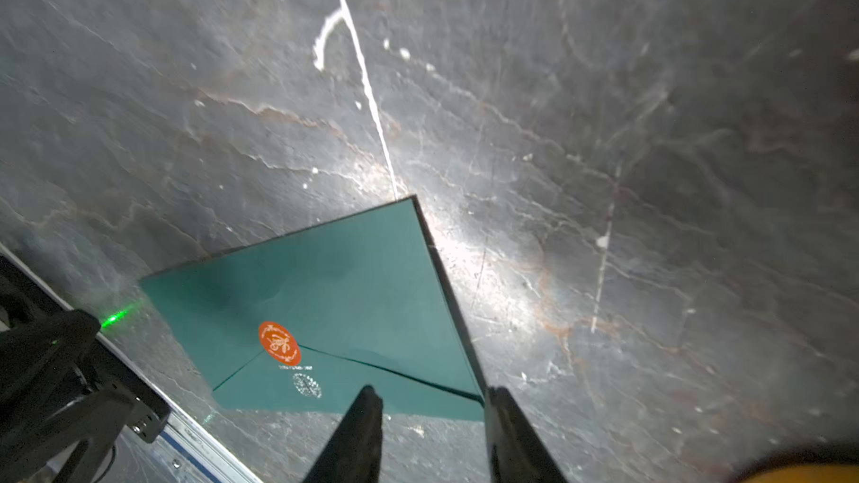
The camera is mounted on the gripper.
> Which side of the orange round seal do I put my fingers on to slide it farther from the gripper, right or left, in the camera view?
right
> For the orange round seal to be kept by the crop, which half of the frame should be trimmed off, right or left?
right
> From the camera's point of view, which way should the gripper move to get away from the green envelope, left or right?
right
